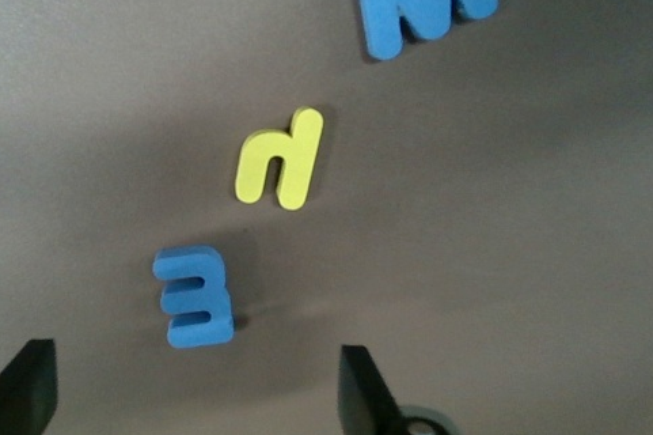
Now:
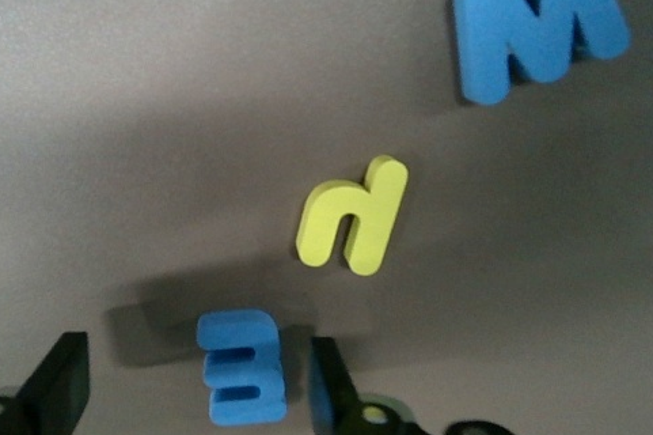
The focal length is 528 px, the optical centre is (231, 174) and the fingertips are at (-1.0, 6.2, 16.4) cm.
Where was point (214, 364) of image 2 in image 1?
[170, 292]
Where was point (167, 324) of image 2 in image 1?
[129, 260]
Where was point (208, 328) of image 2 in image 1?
[163, 262]
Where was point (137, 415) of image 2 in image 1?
[108, 344]
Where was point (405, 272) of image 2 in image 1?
[328, 206]
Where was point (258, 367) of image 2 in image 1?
[208, 294]
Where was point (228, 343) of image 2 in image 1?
[181, 274]
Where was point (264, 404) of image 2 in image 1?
[214, 327]
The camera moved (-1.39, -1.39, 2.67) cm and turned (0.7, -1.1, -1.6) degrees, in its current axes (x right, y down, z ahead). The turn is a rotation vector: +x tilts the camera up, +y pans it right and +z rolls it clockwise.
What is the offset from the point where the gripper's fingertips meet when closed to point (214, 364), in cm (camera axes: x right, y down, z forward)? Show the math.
Same point in image 1: (170, 292)
Lens distortion: small
Without the rotation = (170, 292) rotated by (-0.7, 1.1, 1.6) degrees = (177, 297)
Shift in y = 297 − 364 = -67 px
Pixels from centre = 297 − 174 = 123 px
Depth = (focal length × move down − pixels from centre × move ahead) / shift = (528 × (-1.39) − 123 × 2.67) / (-67) = (-733.92 − 328.41) / (-67) = -1062.33 / (-67) = 15.9 cm
Right of the camera = (x − centre x) × depth / focal length = (214 − 231) × 15.9 / 528 = -0.5 cm
Down from the camera = (y − centre y) × depth / focal length = (364 − 174) × 15.9 / 528 = 5.7 cm
Offset = (right, down, depth) − fingertips = (-0.5, 5.7, 15.9) − (-1.0, 6.2, 16.4) = (0.5, -0.5, -0.5) cm
Between the fingers? yes
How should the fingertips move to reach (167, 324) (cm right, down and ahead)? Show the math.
Same point in image 1: (129, 260)
Lens distortion: small
Without the rotation = (129, 260) rotated by (-0.7, 1.1, 1.6) degrees = (137, 264)
Shift in y = 264 − 324 = -60 px
Pixels from centre = 264 − 174 = 90 px
Depth = (focal length × move down − pixels from centre × move ahead) / shift = (528 × (-1.39) − 90 × 2.67) / (-60) = (-733.92 − 240.3) / (-60) = -974.22 / (-60) = 16.2 cm
Right of the camera = (x − centre x) × depth / focal length = (167 − 231) × 16.2 / 528 = -2.0 cm
Down from the camera = (y − centre y) × depth / focal length = (324 − 174) × 16.2 / 528 = 4.6 cm
Offset = (right, down, depth) − fingertips = (-2.0, 4.6, 16.2) − (-1.0, 6.2, 16.4) = (-1.0, -1.6, -0.2) cm
Between the fingers? maybe
